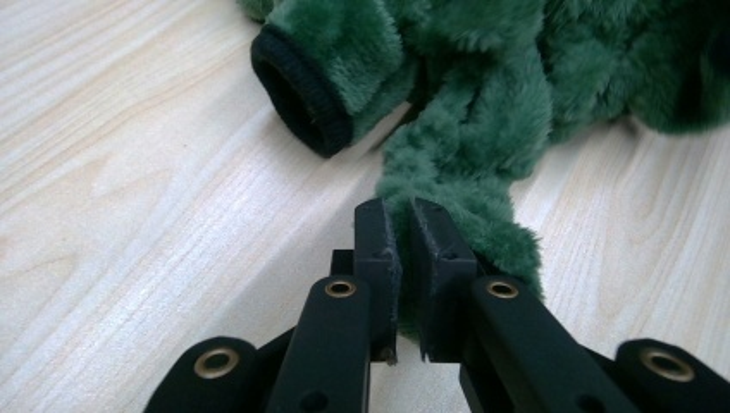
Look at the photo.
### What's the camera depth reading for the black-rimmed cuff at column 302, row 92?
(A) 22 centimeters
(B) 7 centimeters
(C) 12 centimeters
C

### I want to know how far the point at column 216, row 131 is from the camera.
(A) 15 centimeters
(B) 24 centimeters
A

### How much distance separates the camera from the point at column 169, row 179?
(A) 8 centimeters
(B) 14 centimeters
B

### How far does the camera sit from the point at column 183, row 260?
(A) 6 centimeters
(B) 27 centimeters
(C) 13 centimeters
C

